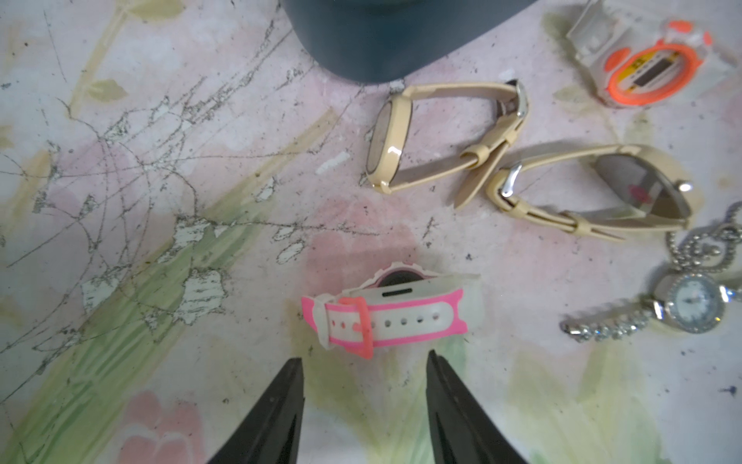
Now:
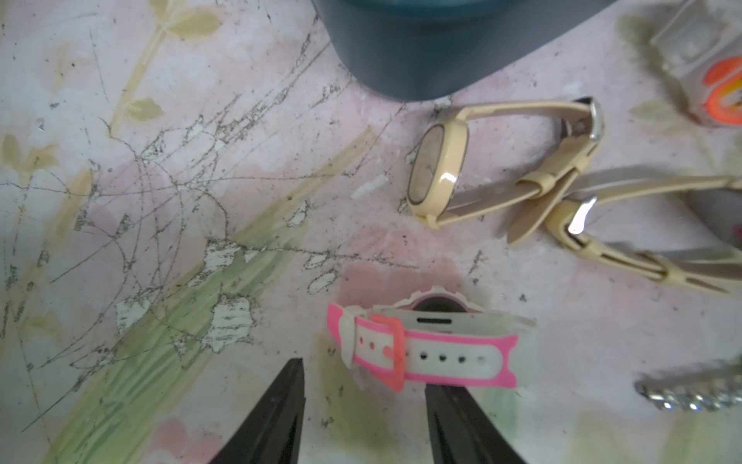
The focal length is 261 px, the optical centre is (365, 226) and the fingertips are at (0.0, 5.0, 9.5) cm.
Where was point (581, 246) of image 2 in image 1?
[511, 206]
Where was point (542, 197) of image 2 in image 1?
[480, 166]
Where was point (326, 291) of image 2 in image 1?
[295, 260]
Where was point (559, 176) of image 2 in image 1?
[492, 148]
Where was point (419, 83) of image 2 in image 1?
[374, 65]
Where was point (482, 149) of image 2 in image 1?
[432, 127]
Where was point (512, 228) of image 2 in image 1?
[458, 196]
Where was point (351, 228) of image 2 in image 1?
[316, 201]
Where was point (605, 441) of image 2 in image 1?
[537, 373]
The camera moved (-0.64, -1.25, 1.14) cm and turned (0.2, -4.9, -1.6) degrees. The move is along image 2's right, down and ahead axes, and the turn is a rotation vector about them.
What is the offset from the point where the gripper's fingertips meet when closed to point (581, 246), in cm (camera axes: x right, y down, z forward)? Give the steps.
Match in image 1: (511, 206)
Lens distortion: small
Corrected for the turn = (511, 206) rotated by (-0.2, 4.9, 1.6) degrees = (542, 210)
Shift in x = 542 - 581 = -39 px
Pixels from centre = 542 - 365 = 177 px
Depth = (focal length * move right - pixels from centre * move ahead) / shift = (261 * (-0.64) - 177 * 1.14) / (-39) = (-167.04 - 201.78) / (-39) = -368.82 / (-39) = 9.5 cm
Right of the camera = (x - centre x) * depth / focal length = (581 - 365) * 9.5 / 261 = 7.9 cm
Down from the camera = (y - centre y) * depth / focal length = (246 - 226) * 9.5 / 261 = 0.7 cm
From the fingertips = (right, down, depth) - fingertips = (7.9, 0.7, 9.5) - (0.0, 5.0, 9.5) = (7.9, -4.3, 0.0) cm
Would closing now pinch that exact spot? no
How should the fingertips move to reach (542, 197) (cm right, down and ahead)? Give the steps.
Match in image 1: (480, 166)
Lens distortion: small
Corrected for the turn = (480, 166) rotated by (-0.2, 4.9, 1.6) degrees = (509, 168)
Shift in x = 509 - 542 = -33 px
Pixels from centre = 509 - 365 = 144 px
Depth = (focal length * move right - pixels from centre * move ahead) / shift = (261 * (-0.64) - 144 * 1.14) / (-33) = (-167.04 - 164.16) / (-33) = -331.2 / (-33) = 10.0 cm
Right of the camera = (x - centre x) * depth / focal length = (542 - 365) * 10.0 / 261 = 6.8 cm
Down from the camera = (y - centre y) * depth / focal length = (197 - 226) * 10.0 / 261 = -1.1 cm
From the fingertips = (right, down, depth) - fingertips = (6.8, -1.1, 10.0) - (0.0, 5.0, 9.5) = (6.8, -6.1, 0.5) cm
Would closing now pinch that exact spot? no
